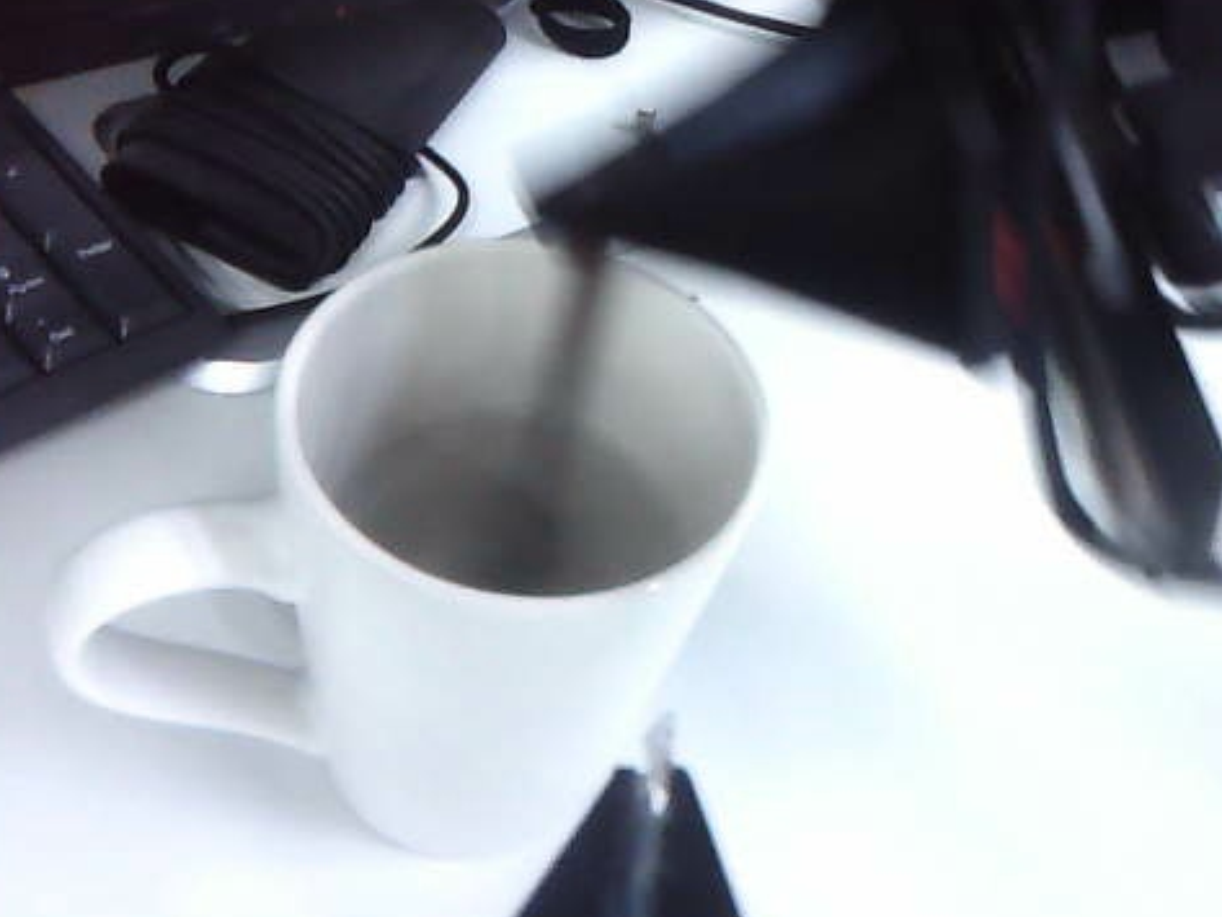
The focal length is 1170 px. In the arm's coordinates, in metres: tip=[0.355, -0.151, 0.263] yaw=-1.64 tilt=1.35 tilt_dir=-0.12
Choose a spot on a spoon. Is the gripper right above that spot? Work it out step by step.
Spoon: at (564, 370)
Going straight down, the gripper lands: below the picture
Error right in the picture ≈ -0.017 m
Error up in the picture ≈ 0.127 m
Picture right, in the arm's axes = (cos(yaw), sin(yaw)) = (cos(-1.64), sin(-1.64)) = (-0.069, -0.998)
Picture up, in the arm's axes = (-sin(yaw), cos(yaw)) = (0.998, -0.069)
Move = error right × picture right + error up × picture up = -0.017 × (-0.069, -0.998) + 0.127 × (0.998, -0.069) = (0.128, 0.008) m
New position = tip + move = (0.355, -0.151) + (0.128, 0.008) = (0.483, -0.143) m
Distance to move = √(0.128² + 0.008²) = 0.128 m
Lined up (within 0.02 m)? 0.128 ≥ 0.02, so no
